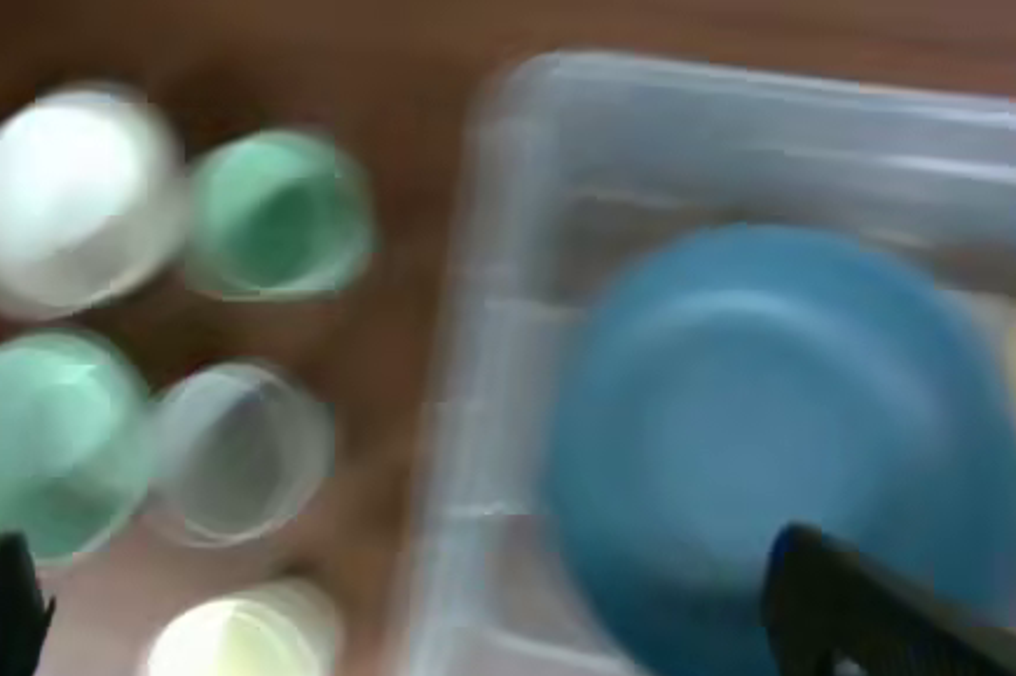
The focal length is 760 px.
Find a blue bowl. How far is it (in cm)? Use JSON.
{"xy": [785, 452], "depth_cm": 35.9}
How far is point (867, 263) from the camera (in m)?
0.32
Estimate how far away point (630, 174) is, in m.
0.38
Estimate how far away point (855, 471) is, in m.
0.35
